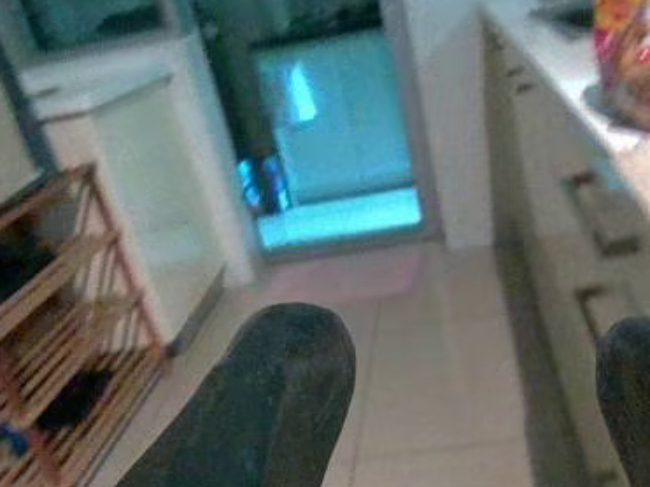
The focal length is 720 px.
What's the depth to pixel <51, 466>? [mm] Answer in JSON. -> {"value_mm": 1331}
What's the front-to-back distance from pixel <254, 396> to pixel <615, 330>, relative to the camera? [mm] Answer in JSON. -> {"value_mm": 26}
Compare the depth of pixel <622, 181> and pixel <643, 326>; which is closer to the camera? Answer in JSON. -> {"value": "pixel <643, 326>"}
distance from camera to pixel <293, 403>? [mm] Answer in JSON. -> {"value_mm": 77}
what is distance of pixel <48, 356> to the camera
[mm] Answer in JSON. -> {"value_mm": 1449}
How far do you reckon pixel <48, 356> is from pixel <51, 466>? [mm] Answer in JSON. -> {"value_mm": 220}
